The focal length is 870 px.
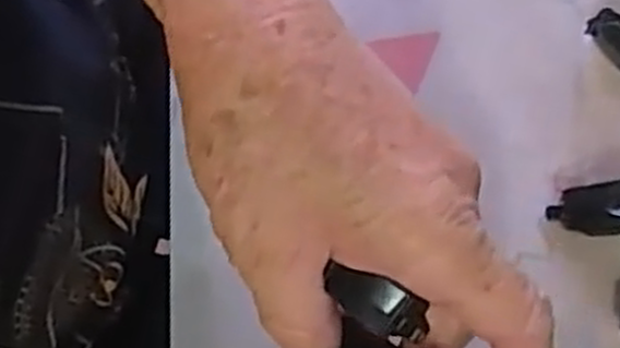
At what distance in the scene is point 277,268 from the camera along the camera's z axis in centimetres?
23.4

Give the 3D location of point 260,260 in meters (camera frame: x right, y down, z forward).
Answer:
(-0.013, 0.023, 0.233)

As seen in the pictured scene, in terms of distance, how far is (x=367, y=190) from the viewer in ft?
0.711

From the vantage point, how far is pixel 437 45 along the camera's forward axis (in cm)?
34.1

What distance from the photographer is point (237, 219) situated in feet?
0.747

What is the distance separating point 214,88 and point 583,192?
0.525 feet

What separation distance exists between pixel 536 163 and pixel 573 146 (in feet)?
0.053

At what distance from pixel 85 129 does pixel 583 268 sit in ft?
0.692

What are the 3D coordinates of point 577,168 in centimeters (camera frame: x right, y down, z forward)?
(10.4, -0.2, 33.1)

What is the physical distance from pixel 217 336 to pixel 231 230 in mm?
117

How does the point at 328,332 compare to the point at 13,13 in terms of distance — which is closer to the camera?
the point at 328,332

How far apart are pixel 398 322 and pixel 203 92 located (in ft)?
0.263

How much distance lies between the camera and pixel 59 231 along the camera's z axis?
1.186 ft

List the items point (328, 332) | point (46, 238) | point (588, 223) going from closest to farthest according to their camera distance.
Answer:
point (328, 332) → point (588, 223) → point (46, 238)

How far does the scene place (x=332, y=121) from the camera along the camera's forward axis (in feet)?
0.711

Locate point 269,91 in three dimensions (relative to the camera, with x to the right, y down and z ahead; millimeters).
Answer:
(-10, -20, 216)

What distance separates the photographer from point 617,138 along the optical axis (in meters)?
0.332

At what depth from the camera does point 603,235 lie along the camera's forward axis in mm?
322

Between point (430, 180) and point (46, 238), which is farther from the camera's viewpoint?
point (46, 238)

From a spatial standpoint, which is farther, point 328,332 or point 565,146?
point 565,146

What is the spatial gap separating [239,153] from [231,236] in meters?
0.024

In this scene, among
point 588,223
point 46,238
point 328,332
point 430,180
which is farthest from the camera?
point 46,238

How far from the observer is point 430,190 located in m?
0.219
